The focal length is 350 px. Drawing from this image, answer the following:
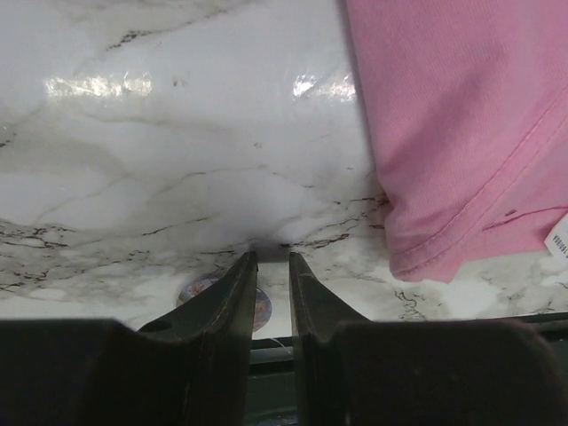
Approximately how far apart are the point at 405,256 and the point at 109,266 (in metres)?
0.12

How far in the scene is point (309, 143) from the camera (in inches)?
4.83

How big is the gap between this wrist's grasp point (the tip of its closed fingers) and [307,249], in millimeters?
17

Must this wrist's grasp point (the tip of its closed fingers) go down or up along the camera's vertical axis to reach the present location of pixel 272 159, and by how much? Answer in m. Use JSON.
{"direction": "up", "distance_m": 0.039}

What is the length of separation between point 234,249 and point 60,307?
81 mm

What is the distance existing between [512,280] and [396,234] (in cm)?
11.0

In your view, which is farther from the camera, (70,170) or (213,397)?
(70,170)

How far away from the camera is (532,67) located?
105 millimetres

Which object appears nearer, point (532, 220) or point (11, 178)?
point (11, 178)

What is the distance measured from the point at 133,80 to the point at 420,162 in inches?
3.67

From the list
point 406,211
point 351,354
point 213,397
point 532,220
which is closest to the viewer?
point 351,354

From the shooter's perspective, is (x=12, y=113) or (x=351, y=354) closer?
(x=351, y=354)

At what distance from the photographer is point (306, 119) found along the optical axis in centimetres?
11.7

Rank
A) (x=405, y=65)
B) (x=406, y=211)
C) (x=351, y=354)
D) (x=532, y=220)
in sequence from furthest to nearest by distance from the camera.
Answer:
(x=532, y=220) > (x=406, y=211) > (x=405, y=65) > (x=351, y=354)

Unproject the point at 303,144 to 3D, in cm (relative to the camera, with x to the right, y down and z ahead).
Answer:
(0.6, -2.6, 12.2)

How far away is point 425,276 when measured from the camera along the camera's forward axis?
0.15m

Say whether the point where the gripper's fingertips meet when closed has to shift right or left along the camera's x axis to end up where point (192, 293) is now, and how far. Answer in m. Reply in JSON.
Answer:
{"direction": "left", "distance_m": 0.037}

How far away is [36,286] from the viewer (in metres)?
0.14

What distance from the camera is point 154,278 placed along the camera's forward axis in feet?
0.49

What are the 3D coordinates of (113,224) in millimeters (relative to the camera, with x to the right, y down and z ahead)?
(-65, 3, 129)

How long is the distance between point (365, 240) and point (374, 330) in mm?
126

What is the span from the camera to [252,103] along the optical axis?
0.11 metres

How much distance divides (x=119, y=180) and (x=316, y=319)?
0.08 m

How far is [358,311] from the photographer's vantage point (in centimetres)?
18.7

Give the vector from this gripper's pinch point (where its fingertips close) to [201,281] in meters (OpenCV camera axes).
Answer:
(-0.031, 0.010, 0.006)

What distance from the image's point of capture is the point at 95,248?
5.29 inches

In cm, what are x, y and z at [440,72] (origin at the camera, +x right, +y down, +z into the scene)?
(4.5, -4.2, 10.0)
